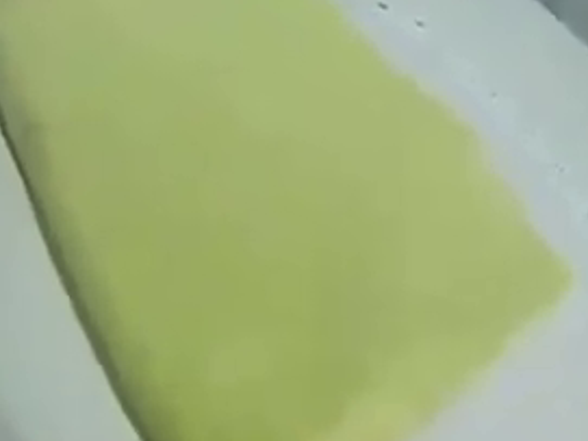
Prompt: which is nearer, the spot at pixel [183, 435] or the spot at pixel [259, 313]
Response: The closer one is the spot at pixel [183, 435].

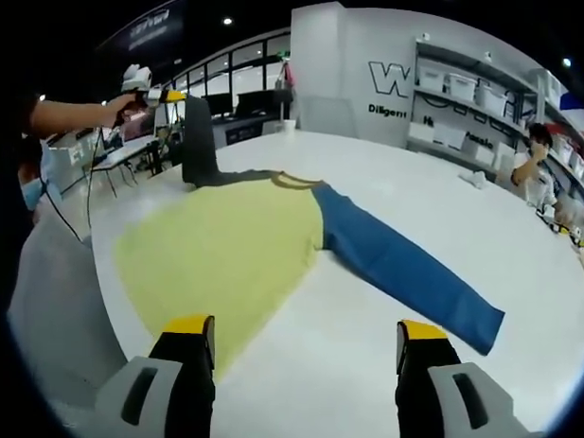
Prompt: which is nearer, the spot at pixel [291, 124] or the spot at pixel [323, 318]
Response: The closer one is the spot at pixel [323, 318].

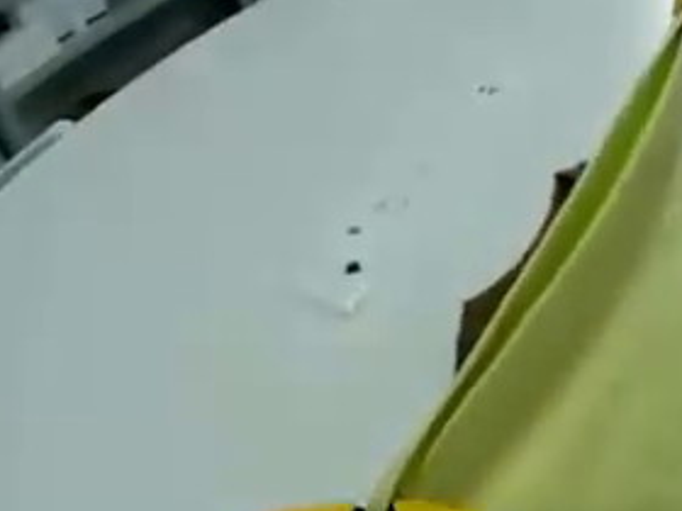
Prompt: which is nearer, the spot at pixel [407, 125] or the spot at pixel [10, 18]
Response: The closer one is the spot at pixel [407, 125].

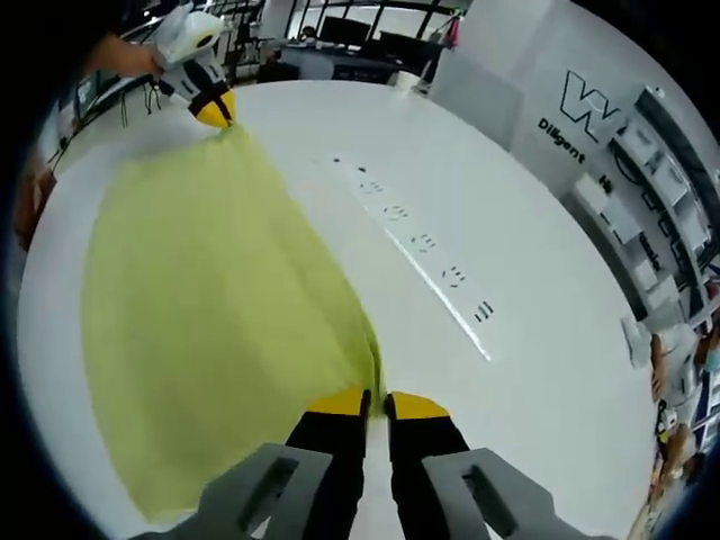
Prompt: which is nearer, the spot at pixel [271, 309] or the spot at pixel [469, 287]
Response: The closer one is the spot at pixel [271, 309].

